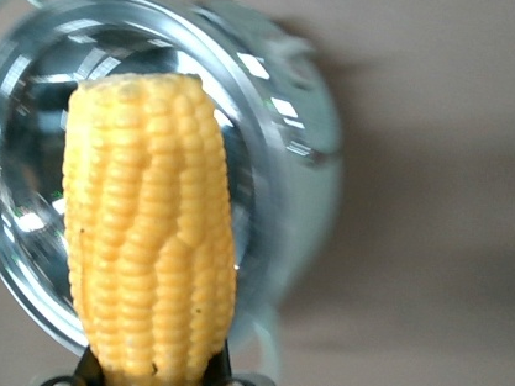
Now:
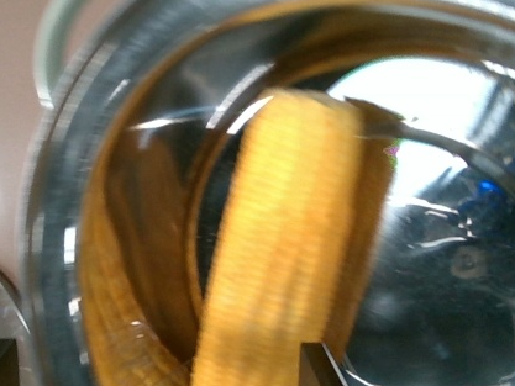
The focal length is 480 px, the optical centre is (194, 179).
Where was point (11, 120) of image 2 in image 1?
out of view
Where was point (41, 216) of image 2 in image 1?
out of view
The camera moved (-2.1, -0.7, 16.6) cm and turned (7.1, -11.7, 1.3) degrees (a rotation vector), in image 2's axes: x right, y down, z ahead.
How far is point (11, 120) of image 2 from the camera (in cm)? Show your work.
Same point in image 1: out of view, so can't triangulate
Estimated depth: about 42.8 cm
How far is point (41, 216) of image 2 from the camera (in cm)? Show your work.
Same point in image 1: out of view, so can't triangulate
Estimated depth: about 20.6 cm
